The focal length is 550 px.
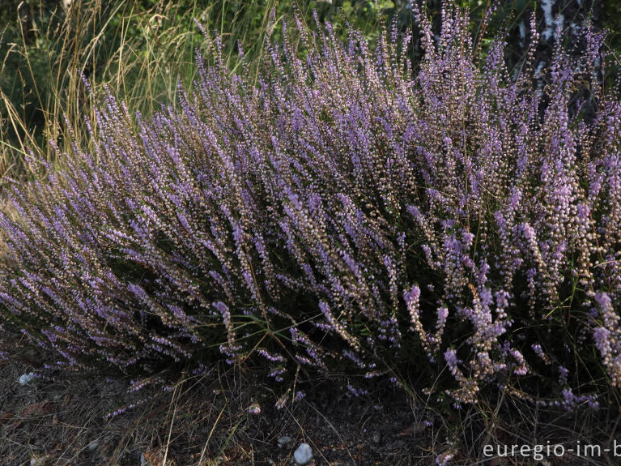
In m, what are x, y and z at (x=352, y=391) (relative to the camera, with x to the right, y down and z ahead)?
(0.14, 0.52, 1.79)

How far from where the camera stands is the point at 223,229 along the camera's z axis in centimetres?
207

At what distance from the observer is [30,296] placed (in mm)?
2062

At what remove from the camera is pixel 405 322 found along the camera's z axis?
6.01 ft

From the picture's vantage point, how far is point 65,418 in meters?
2.07

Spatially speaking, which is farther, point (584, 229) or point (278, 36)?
point (278, 36)

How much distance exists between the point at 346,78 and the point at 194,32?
105 inches

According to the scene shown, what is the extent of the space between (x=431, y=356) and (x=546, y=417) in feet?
1.38

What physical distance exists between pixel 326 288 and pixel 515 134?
3.34 ft

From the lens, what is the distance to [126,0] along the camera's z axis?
4.11 metres

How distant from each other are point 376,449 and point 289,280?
0.59 metres

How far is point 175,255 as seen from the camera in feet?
6.50

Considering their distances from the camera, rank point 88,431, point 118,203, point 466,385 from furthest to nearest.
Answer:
point 118,203, point 88,431, point 466,385

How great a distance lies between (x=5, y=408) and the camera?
218cm

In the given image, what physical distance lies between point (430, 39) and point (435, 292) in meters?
1.15

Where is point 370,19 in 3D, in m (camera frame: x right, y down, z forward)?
(0.52, -1.85, 4.79)

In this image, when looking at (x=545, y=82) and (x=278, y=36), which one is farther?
(x=278, y=36)

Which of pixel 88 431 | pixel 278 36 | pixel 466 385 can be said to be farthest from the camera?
pixel 278 36

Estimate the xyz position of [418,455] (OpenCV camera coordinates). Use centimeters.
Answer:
(32, 67, 167)

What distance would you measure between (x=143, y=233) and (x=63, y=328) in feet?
1.70

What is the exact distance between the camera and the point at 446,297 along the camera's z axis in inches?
64.6

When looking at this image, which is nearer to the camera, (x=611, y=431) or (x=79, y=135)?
(x=611, y=431)

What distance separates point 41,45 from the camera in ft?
20.2
